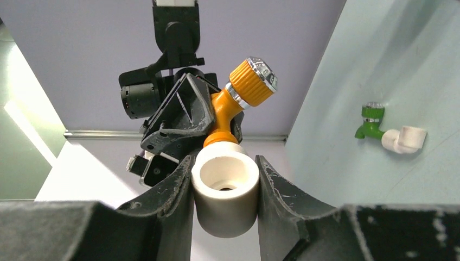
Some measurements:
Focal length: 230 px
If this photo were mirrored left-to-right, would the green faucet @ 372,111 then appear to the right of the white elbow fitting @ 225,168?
no
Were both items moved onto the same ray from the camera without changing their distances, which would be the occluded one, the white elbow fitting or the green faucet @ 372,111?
the green faucet
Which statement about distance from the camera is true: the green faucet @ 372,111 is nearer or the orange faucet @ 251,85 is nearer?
the orange faucet is nearer
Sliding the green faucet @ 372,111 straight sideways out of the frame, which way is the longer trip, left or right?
left
